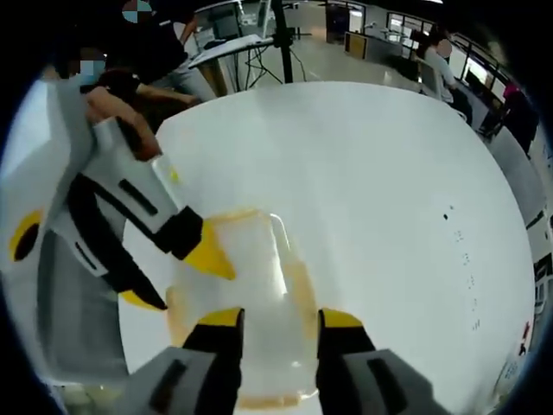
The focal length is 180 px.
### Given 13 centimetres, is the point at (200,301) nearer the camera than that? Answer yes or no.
no

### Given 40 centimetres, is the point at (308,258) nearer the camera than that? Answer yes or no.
yes

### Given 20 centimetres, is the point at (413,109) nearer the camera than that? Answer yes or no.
no

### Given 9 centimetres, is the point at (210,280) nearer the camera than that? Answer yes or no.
no

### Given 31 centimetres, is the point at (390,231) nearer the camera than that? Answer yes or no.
yes

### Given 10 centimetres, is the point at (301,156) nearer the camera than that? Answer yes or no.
no

